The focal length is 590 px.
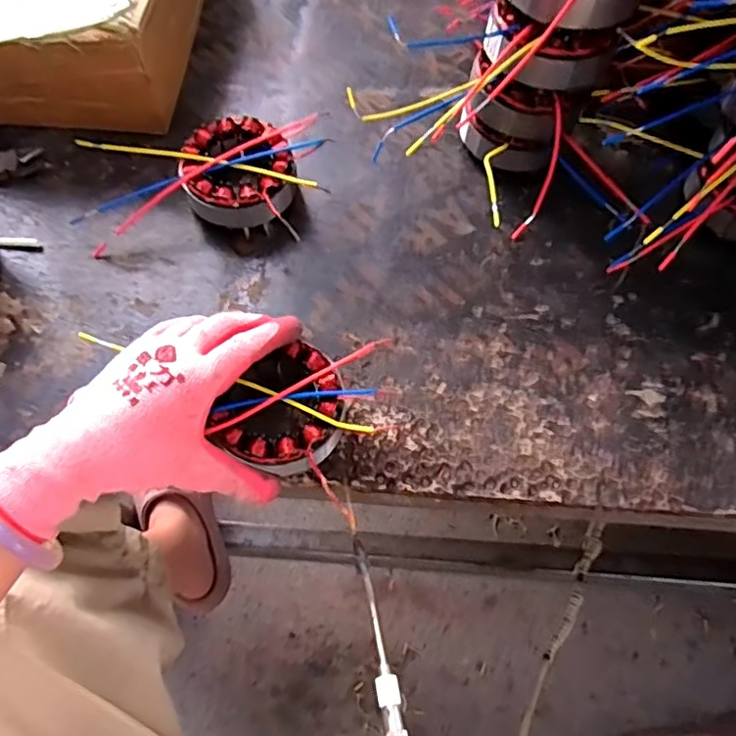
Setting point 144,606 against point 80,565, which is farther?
point 144,606

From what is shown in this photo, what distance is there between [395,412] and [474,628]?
579 millimetres

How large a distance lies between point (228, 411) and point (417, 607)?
61.4 cm

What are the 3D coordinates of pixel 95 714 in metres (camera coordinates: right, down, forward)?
(-0.164, 0.209, 0.340)

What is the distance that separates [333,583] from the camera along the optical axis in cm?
86.7

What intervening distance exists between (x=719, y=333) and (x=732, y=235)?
7.7 centimetres

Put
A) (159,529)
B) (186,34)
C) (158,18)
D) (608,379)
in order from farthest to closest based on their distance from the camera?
(159,529)
(186,34)
(158,18)
(608,379)

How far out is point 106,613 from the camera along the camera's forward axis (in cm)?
40.2

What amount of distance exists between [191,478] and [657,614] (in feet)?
2.539

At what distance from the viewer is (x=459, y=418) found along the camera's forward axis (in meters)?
0.397

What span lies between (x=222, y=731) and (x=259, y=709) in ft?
0.189

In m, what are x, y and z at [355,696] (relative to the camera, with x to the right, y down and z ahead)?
(-0.018, 0.459, 0.805)

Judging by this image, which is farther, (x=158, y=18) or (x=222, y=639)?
(x=222, y=639)

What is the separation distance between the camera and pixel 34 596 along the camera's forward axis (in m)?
0.352

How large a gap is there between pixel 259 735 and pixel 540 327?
0.691 meters

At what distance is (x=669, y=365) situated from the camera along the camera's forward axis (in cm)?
41.7

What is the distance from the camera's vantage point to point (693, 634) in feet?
2.725

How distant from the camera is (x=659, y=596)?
85.0 centimetres

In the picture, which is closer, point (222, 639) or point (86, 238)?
point (86, 238)

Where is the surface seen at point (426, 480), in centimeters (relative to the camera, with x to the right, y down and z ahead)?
(3.7, 7.3, 37.9)

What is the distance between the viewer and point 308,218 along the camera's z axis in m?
0.466

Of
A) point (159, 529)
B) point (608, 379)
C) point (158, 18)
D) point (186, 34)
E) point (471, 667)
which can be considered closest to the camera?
point (608, 379)

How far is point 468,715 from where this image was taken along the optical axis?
79.0 cm
